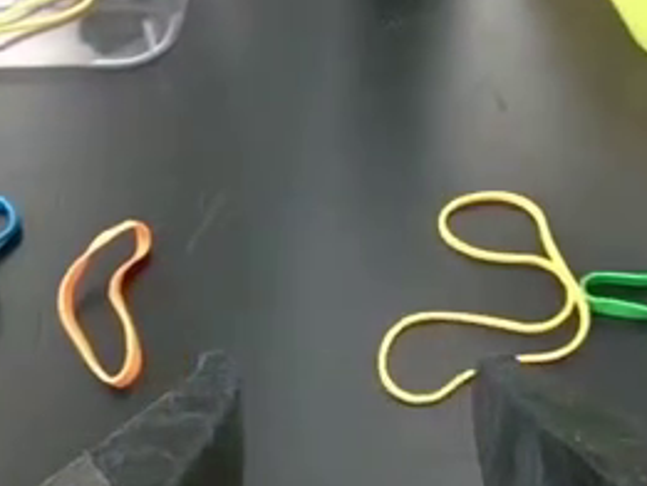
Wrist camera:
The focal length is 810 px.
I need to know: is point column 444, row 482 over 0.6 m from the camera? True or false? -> False
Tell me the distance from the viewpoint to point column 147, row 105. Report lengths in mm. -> About 390 mm
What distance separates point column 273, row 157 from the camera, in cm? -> About 36.1 cm
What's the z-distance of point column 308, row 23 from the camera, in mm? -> About 417 mm
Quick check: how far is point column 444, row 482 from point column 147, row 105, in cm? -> About 22.9 cm
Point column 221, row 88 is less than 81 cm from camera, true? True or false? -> True
